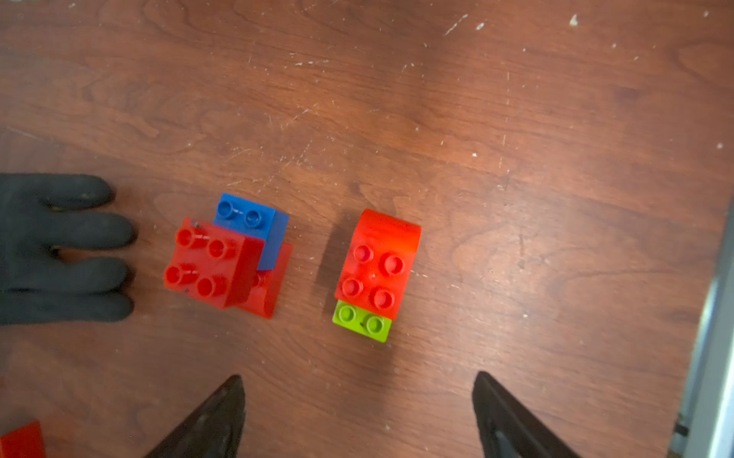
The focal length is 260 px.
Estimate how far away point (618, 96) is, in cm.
15.6
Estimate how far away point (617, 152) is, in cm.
15.4
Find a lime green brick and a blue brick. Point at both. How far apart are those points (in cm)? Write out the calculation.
Lime green brick: pixel (353, 317), depth ≈ 14.2 cm
Blue brick: pixel (243, 216), depth ≈ 13.4 cm
Offset in the image plane ≈ 7.6 cm
Depth offset = 14.2 − 13.4 = 0.8 cm
Total distance = √(offset in the image plane² + depth offset²) = √(7.6² + 0.8²) = 7.6 cm
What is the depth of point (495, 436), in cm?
8.0
